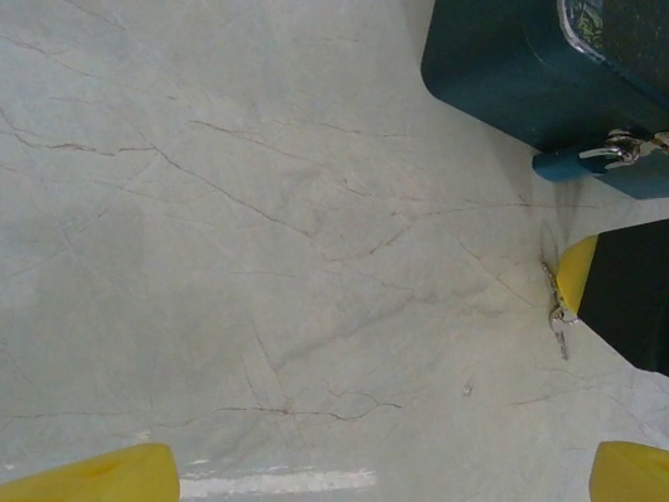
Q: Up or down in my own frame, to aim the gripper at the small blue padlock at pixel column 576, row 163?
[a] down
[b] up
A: [b]
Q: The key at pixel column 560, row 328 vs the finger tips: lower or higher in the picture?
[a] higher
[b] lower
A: [a]
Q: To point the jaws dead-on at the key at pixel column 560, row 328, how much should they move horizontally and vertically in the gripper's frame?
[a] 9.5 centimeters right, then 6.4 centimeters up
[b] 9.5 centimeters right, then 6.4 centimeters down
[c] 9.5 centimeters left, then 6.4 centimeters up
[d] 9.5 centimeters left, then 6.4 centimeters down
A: [b]
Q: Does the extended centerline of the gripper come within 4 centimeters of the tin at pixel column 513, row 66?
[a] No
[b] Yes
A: [a]
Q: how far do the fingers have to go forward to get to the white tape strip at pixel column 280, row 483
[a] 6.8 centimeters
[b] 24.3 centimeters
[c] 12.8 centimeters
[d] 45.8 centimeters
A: [a]
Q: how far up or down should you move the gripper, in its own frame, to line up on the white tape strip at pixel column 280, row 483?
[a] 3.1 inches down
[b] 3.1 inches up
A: [a]
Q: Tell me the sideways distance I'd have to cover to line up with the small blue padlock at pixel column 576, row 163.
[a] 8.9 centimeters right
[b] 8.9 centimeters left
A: [a]
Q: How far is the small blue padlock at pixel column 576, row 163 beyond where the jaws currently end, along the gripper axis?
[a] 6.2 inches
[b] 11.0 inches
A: [a]
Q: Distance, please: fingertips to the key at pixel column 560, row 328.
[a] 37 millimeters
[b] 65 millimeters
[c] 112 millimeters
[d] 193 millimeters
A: [d]
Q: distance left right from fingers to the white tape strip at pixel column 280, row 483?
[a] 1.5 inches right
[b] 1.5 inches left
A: [b]
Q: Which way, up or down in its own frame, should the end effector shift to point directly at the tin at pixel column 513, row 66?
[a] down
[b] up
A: [b]
